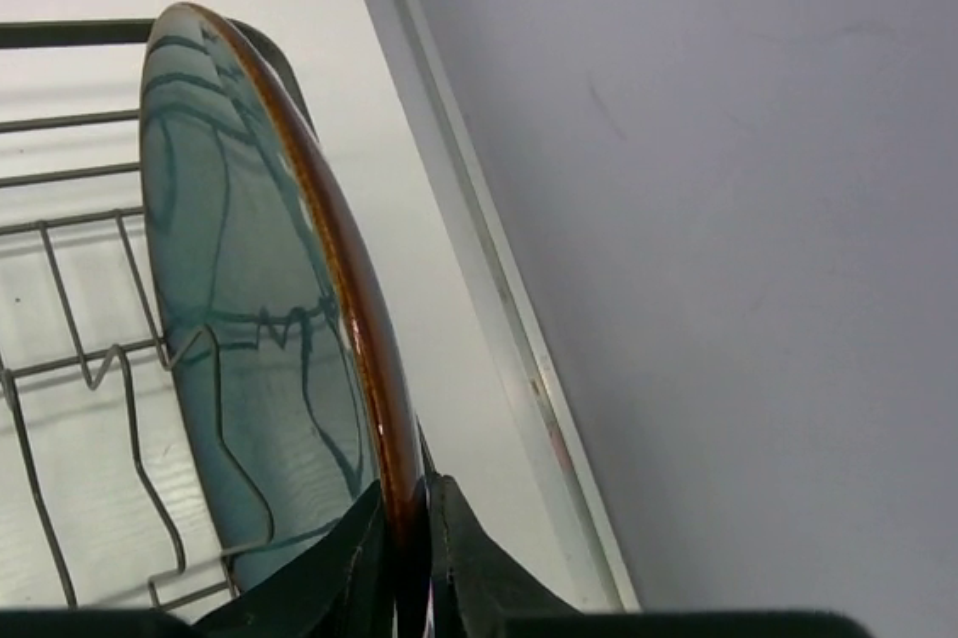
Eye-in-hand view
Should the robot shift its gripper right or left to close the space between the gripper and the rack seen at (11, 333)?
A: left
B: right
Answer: A: left
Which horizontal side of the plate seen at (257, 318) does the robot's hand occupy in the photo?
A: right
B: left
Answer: A: right
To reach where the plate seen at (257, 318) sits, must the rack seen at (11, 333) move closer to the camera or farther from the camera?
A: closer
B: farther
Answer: A: closer
